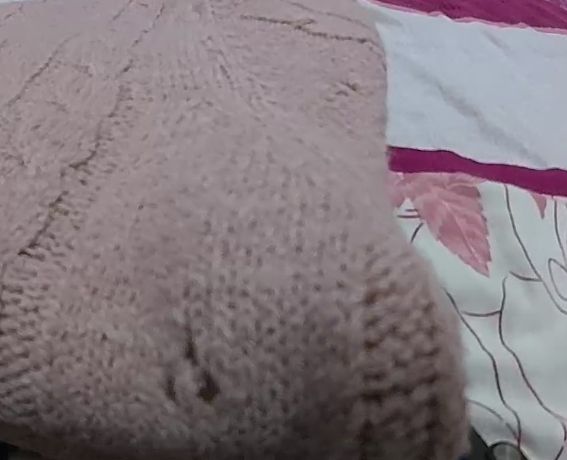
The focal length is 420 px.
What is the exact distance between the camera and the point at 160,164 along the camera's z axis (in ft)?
0.242

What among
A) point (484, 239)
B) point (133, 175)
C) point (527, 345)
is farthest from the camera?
point (484, 239)

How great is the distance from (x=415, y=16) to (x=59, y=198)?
1.010 feet

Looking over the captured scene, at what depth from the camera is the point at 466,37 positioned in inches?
10.71

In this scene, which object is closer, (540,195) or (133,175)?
(133,175)

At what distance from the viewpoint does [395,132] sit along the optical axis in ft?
0.561

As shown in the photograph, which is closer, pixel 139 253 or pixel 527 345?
pixel 139 253

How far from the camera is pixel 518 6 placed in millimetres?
346

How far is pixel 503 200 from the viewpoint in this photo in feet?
0.496

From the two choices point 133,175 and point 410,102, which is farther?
point 410,102

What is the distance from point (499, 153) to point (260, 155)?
0.148 meters

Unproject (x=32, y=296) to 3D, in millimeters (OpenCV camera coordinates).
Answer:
(-37, 10, 54)

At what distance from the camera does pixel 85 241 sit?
0.062m

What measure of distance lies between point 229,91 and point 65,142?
0.134ft

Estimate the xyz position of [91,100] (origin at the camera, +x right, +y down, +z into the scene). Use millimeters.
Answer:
(-46, -33, 93)

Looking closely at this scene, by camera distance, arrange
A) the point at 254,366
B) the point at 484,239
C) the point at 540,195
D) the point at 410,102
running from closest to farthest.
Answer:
1. the point at 254,366
2. the point at 484,239
3. the point at 540,195
4. the point at 410,102

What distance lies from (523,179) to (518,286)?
0.208 ft

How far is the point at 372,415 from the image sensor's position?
5.0cm

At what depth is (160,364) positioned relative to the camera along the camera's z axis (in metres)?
0.052

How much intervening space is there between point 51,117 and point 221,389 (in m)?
0.074

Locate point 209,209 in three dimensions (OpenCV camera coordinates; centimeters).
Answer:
(-1.1, -0.3, 6.3)

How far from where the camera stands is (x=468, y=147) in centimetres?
17.3

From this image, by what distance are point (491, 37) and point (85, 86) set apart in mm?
314
